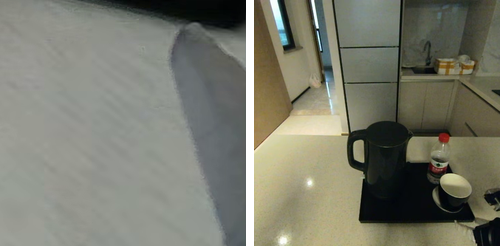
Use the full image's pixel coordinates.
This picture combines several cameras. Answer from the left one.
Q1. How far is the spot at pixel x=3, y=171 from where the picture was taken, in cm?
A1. 17.1 centimeters from the camera.

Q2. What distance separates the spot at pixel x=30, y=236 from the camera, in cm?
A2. 17.1 centimeters or so.

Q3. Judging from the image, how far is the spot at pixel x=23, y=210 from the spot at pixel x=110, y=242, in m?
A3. Around 0.031 meters, point to point.

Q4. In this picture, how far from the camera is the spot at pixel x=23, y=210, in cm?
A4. 17.1 centimeters or so.

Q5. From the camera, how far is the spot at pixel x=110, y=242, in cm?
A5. Around 17.0 centimeters.

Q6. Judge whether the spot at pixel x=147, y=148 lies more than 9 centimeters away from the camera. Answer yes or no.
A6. Yes.

